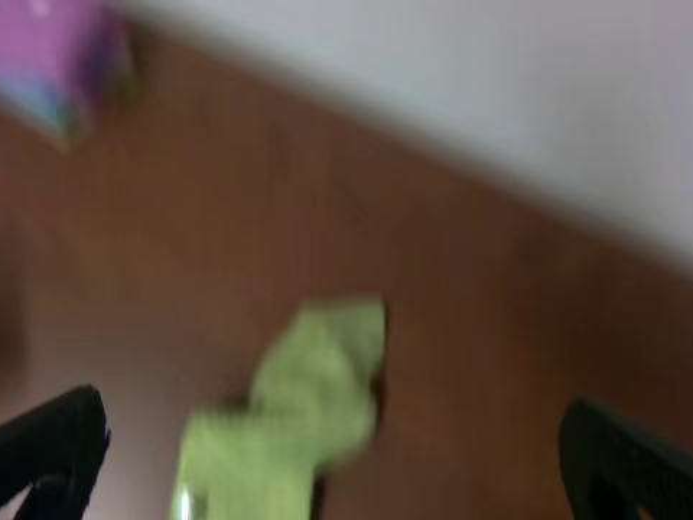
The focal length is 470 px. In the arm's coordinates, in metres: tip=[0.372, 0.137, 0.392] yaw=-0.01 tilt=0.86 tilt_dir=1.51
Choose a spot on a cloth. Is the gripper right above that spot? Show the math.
Cloth: at (257, 452)
Where the gripper would land: (308, 465)
Gap right in the image ≈ -0.051 m
Gap up in the image ≈ 0.011 m
Image right, in the arm's axes = (cos(yaw), sin(yaw)) = (cos(-0.01), sin(-0.01)) = (1.000, -0.010)
Image up, in the arm's axes = (-sin(yaw), cos(yaw)) = (0.010, 1.000)
Move = gap right × image right + gap up × image up = -0.051 × (1.000, -0.010) + 0.011 × (0.010, 1.000) = (-0.051, 0.012) m
Target = tip + move = (0.372, 0.137) + (-0.051, 0.012) = (0.321, 0.149) m
Length of the move = √((-0.051)² + 0.012²) = 0.052 m
Lined up (within 0.02 m)? 0.052 ≥ 0.02, so no
